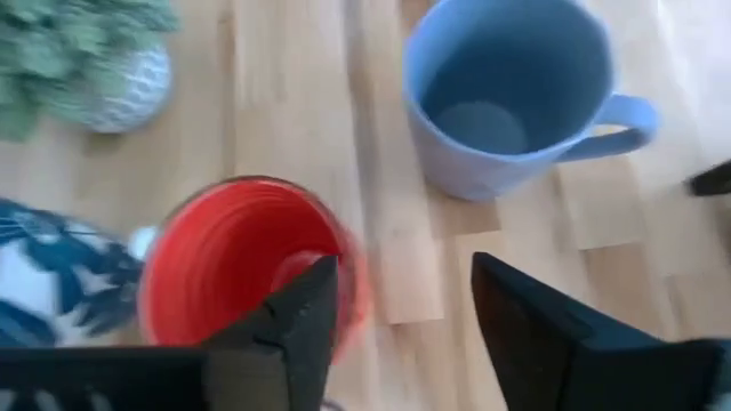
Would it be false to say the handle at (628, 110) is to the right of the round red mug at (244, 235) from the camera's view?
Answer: no
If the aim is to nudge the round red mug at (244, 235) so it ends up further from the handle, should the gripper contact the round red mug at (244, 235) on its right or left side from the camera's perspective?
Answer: right
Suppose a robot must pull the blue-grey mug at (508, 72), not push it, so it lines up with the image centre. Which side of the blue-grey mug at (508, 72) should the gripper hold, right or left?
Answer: left
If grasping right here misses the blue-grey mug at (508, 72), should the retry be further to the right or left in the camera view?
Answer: right
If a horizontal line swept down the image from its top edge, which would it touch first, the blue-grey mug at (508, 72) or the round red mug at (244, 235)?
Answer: the blue-grey mug
